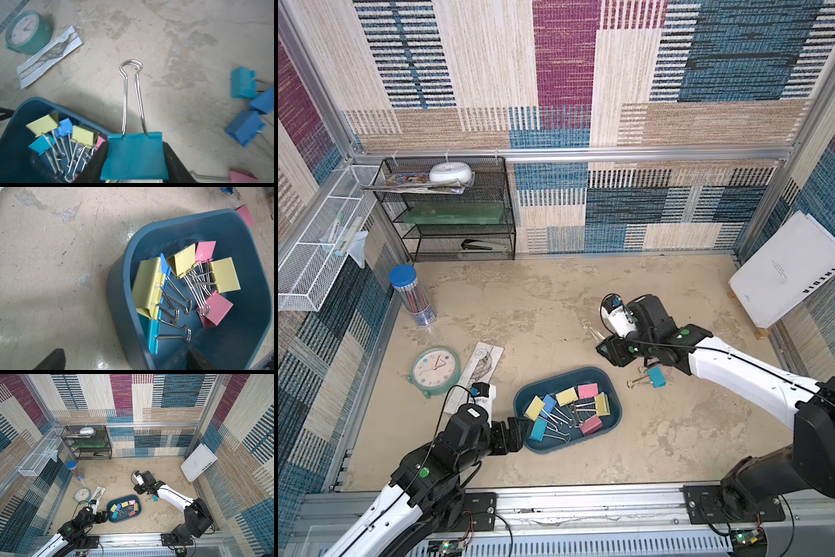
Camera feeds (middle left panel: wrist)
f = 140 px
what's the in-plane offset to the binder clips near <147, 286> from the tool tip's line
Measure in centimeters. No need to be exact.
2 centimetres to the right, 2 centimetres up
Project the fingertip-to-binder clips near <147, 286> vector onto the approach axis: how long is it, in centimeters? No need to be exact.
5 centimetres
